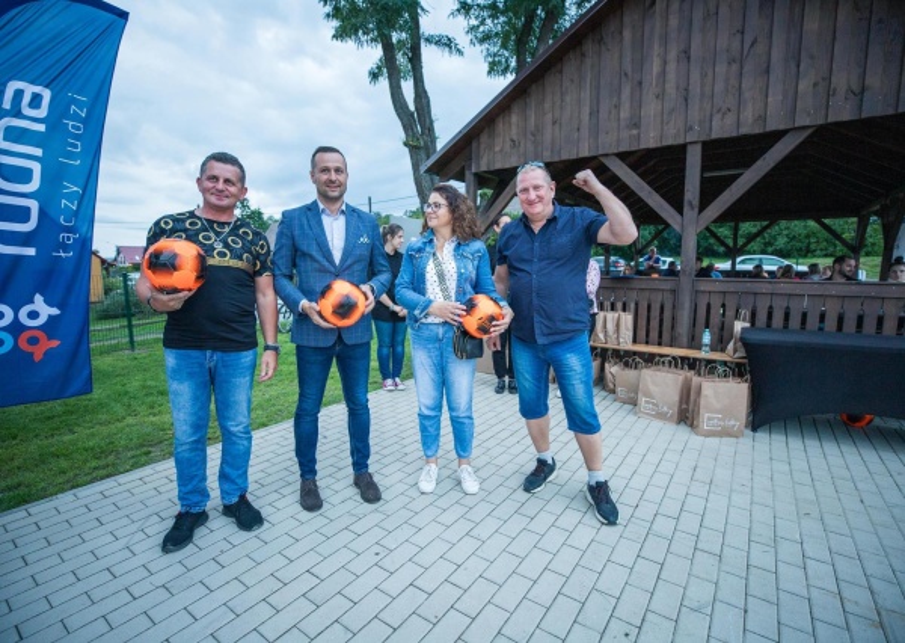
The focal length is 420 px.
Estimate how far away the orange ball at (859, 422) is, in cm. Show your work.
Edge pixels: (839, 416), (874, 418)
Actual size ≈ 36.3 cm
Apparent size = sqrt((874 - 839)^2 + (418 - 416)^2) = 35 px
Depth = focal length * actual size / apparent size = 420 * 36.3 / 35 = 435.6 cm
